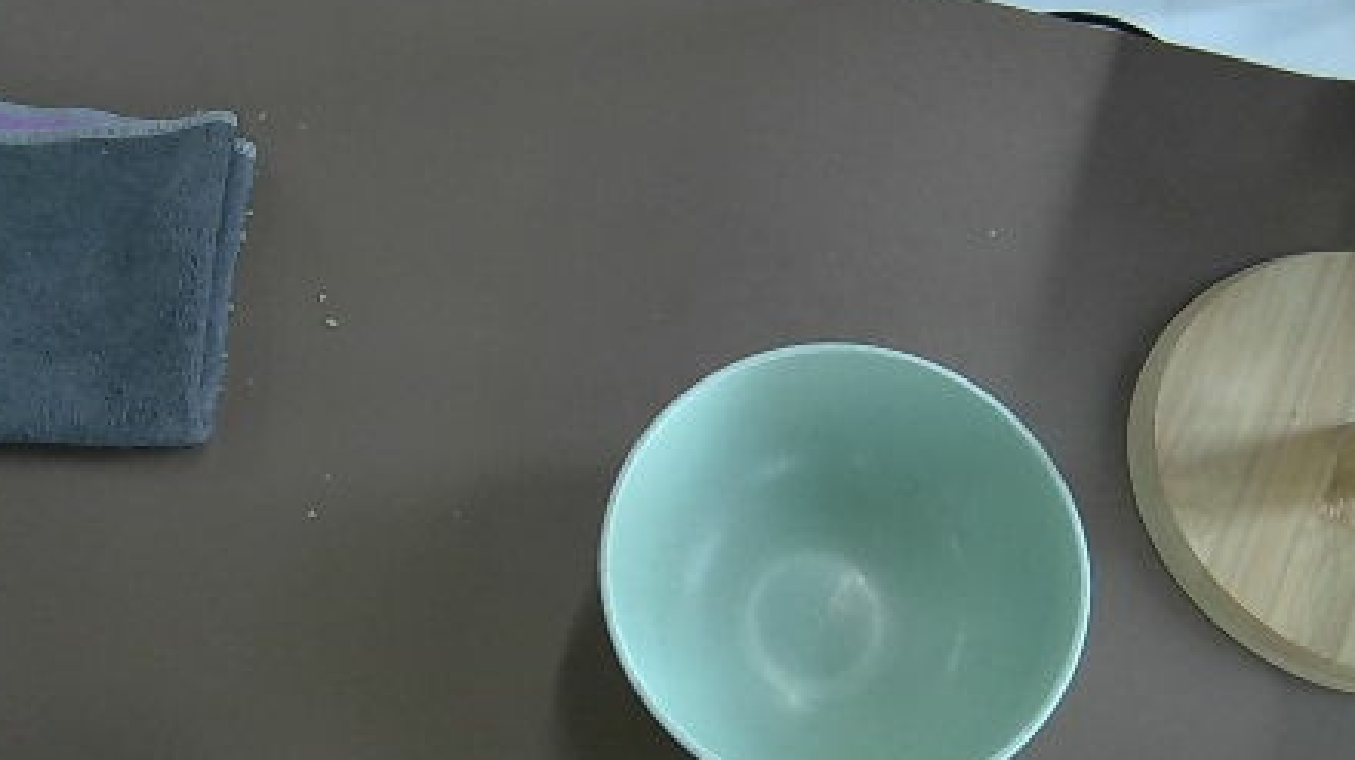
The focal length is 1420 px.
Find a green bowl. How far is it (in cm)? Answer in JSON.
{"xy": [848, 573], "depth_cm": 43.9}
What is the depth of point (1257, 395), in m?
0.458
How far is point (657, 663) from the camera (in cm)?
39.9
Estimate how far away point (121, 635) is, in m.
0.444
